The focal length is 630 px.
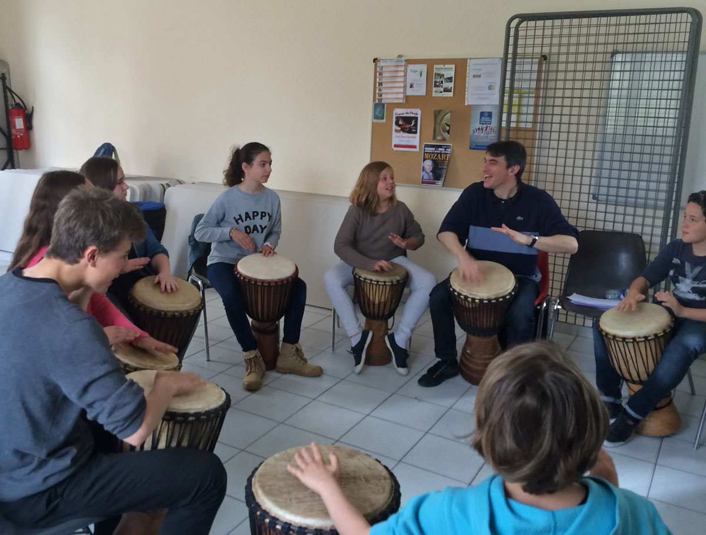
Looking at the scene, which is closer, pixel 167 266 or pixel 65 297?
pixel 65 297

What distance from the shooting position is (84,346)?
132 cm

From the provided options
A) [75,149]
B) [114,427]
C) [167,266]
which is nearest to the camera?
[114,427]

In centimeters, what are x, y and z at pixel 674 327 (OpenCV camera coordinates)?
(139, 26, 271)

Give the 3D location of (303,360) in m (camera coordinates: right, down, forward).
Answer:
(-0.26, 0.49, 3.31)

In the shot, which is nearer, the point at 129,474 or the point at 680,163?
the point at 129,474

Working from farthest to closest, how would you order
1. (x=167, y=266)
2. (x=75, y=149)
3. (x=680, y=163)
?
(x=75, y=149)
(x=680, y=163)
(x=167, y=266)

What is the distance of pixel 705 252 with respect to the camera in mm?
2646

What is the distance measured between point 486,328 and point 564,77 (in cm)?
161

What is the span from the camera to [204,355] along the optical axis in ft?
11.5

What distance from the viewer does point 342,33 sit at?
13.8 feet

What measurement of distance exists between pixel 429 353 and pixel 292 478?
2.32m

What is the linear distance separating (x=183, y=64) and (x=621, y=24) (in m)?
3.15

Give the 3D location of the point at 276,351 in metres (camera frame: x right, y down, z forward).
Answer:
(-0.42, 0.46, 3.41)

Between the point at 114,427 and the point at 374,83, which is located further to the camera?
the point at 374,83

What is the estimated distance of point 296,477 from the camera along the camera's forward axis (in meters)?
1.41

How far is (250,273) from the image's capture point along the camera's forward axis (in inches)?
123

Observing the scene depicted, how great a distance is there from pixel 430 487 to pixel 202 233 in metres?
1.82

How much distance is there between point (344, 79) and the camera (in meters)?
4.27

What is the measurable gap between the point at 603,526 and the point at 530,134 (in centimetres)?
308

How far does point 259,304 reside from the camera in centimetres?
321

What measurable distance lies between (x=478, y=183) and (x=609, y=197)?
2.90 feet

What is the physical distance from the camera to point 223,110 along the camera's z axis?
479 cm
